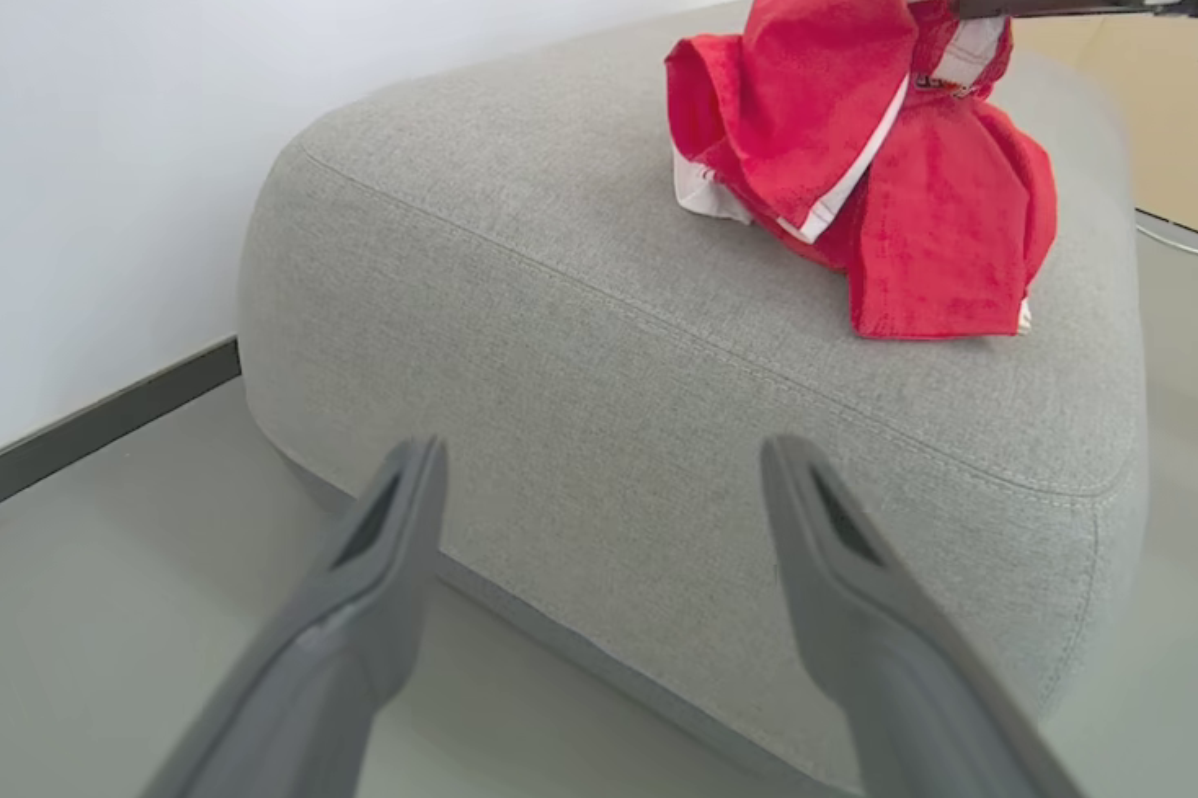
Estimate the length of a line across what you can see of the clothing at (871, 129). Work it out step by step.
Real size ≈ 17.4 cm
Edge pixels: (674, 145), (1009, 119)
Size in pixels = √((1009 - 674)² + (145 - 119)²) = 336 px
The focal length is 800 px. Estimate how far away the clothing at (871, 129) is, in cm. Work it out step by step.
Distance = focal length · real size / size in pixels = 800 · 17.4 / 336 = 41.4 cm
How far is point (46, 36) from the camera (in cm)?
51.6
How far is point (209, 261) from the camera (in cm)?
72.5
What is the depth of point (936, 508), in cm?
37.4
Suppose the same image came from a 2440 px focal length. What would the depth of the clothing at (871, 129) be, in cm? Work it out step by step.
Distance = focal length · real size / size in pixels = 2440 · 17.4 / 336 = 126.4 cm
